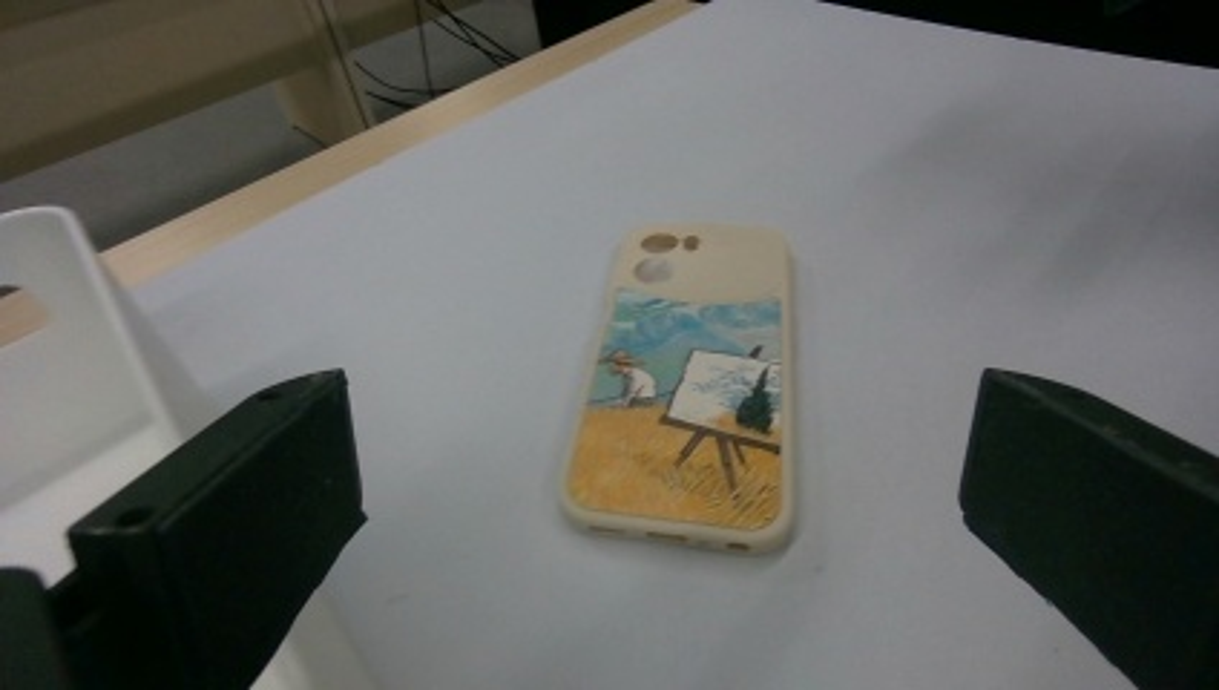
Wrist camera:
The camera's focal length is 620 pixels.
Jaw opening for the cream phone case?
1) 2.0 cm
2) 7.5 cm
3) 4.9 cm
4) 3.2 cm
2

